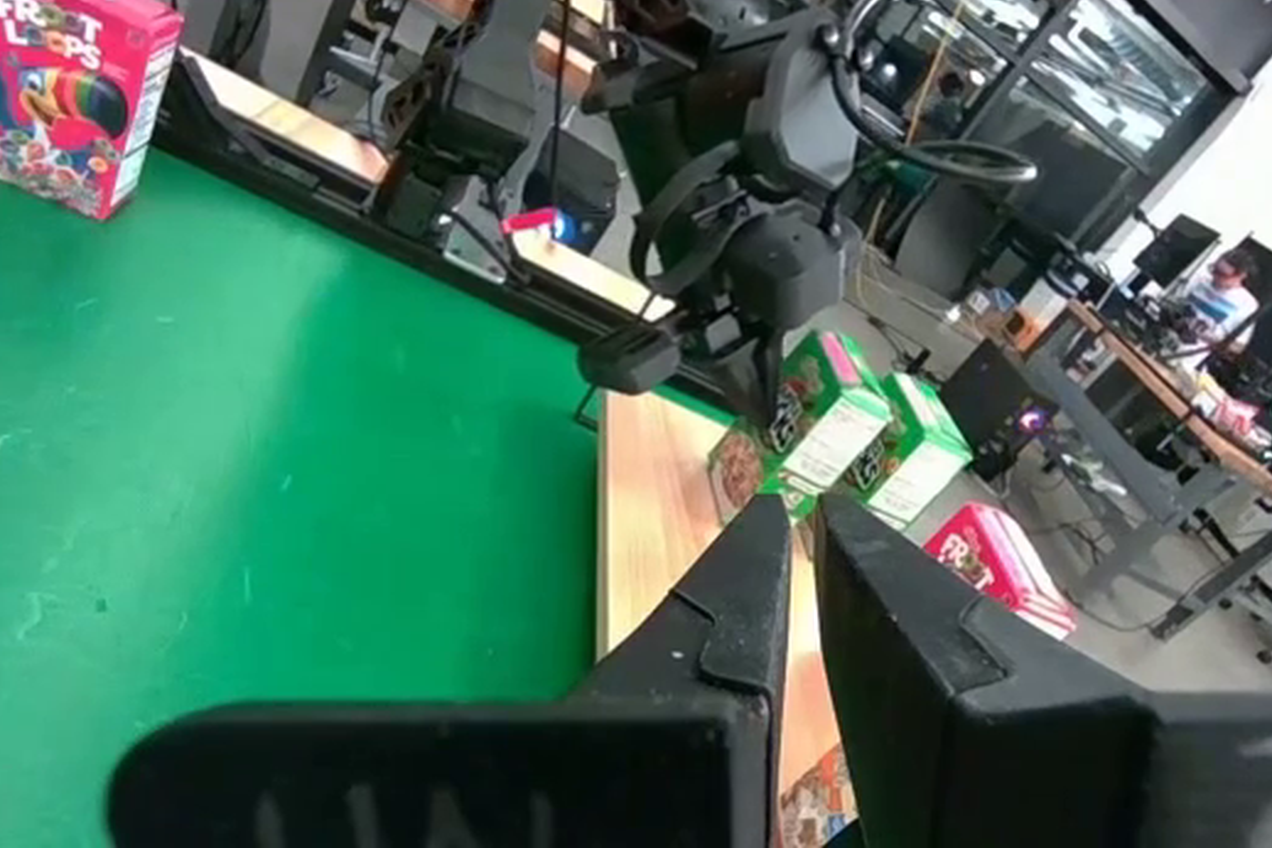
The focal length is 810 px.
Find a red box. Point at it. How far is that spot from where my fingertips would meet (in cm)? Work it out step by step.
Where the fingertips would meet: at (818, 538), depth ≈ 10.9 cm
Red box: at (981, 544), depth ≈ 41.5 cm
Forward = object depth - fingertip depth = 41.5 - 10.9 = 30.6 cm
Right of the fingertips ≈ 11.4 cm
Down from the fingertips ≈ 5.5 cm
Total distance = √(forward² + right² + down²) = √(30.6² + 11.4² + 5.5²) = 33.1 cm
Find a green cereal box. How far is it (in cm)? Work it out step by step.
Location: (784, 458)
Edge pixels: (723, 517), (864, 360)
Span in the image = √((864 - 723)² + (517 - 360)²) = 211 px
Real span ≈ 13.2 cm
Distance from the camera = focal length · real span / span in the image = 810 · 13.2 / 211 = 50.7 cm
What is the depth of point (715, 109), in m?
0.363
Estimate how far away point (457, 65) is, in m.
0.536
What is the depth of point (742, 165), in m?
0.375
